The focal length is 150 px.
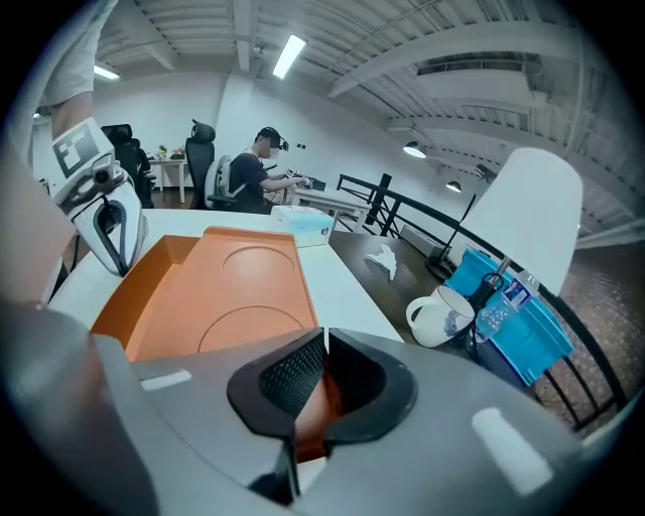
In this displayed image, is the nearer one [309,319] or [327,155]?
[309,319]

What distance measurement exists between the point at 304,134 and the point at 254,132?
3.528ft

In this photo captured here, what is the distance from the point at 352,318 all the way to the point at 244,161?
3.814ft

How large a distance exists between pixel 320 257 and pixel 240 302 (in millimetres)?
235

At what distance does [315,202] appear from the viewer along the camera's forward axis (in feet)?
4.23

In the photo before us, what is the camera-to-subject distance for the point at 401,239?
0.72 m

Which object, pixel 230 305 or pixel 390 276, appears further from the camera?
pixel 390 276

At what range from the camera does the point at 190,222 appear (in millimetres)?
348

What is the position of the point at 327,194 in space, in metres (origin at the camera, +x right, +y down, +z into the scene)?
(0.026, -0.576, 1.349)

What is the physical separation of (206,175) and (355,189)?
303.7cm

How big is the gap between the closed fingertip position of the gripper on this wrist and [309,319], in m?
0.03

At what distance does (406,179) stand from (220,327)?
17.745ft

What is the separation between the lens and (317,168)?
329.1cm

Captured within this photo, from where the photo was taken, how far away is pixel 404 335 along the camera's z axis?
227mm

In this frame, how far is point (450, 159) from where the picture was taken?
10.653 ft

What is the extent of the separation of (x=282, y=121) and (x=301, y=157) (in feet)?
2.94

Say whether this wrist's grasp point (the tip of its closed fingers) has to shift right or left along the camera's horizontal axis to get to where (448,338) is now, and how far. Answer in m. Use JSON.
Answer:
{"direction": "right", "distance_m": 0.201}

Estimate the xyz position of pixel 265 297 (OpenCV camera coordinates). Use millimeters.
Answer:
(-60, 42, 146)

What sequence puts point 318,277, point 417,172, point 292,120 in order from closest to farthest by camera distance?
1. point 318,277
2. point 292,120
3. point 417,172

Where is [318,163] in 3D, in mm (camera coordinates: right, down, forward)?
(-123, -2163, 3238)

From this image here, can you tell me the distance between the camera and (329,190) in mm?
1611

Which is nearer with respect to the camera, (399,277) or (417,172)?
(399,277)

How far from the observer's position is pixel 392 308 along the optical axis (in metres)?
0.28

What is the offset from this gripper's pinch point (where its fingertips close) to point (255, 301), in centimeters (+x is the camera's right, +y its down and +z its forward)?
(-6.2, -0.7, 3.4)

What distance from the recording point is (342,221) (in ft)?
7.52

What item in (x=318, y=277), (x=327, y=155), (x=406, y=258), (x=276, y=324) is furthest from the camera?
(x=327, y=155)

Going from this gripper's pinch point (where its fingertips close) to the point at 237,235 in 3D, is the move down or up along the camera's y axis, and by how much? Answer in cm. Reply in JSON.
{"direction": "up", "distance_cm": 8.4}
